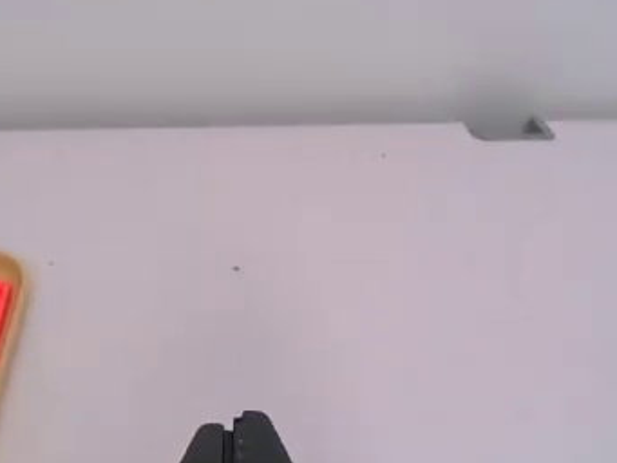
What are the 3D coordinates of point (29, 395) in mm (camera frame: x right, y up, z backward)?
(-133, -78, -328)

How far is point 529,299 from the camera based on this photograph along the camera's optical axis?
0.41m

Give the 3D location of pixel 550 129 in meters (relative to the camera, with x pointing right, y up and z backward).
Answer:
(0.193, 0.083, -0.589)

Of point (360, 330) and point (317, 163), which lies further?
point (317, 163)

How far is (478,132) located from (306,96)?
5.55 inches

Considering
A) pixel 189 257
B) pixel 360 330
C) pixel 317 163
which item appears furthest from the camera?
pixel 317 163

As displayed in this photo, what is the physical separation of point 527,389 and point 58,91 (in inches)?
16.07

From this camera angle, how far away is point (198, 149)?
1.727ft

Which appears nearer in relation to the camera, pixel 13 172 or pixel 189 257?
pixel 189 257

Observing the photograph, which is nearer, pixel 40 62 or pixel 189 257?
pixel 189 257

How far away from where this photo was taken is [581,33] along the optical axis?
59.0cm

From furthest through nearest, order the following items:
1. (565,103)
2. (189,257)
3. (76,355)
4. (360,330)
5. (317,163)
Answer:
(565,103) > (317,163) > (189,257) > (360,330) > (76,355)

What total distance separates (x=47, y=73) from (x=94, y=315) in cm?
25.4

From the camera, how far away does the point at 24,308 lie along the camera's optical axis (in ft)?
1.23

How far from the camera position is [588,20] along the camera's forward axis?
1.917 feet

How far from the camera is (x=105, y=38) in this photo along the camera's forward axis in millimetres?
531

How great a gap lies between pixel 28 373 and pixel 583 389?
10.75 inches

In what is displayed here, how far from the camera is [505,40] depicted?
58.4cm

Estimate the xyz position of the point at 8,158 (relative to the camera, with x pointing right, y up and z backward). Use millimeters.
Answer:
(-221, 54, -499)

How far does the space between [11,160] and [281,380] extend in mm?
280

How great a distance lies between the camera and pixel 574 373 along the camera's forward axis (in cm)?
37.2

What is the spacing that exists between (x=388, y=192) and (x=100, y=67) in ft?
0.81

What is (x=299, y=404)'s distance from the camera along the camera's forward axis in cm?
34.0
